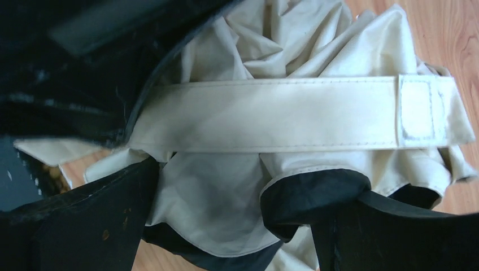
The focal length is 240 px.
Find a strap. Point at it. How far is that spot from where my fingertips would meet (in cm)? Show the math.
Where the fingertips would meet: at (227, 163), depth ≈ 14.9 cm
Strap: at (390, 112), depth ≈ 9.5 cm
Ahead = object depth - fingertip depth = 9.5 - 14.9 = -5.4 cm
Right of the fingertips ≈ 6.6 cm
Down from the fingertips ≈ -2.7 cm
Total distance = sqrt(ahead^2 + right^2 + down^2) = sqrt((-5.4)^2 + 6.6^2 + (-2.7)^2) = 8.9 cm
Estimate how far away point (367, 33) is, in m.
0.101
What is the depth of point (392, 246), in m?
0.060
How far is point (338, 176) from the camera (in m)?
0.094
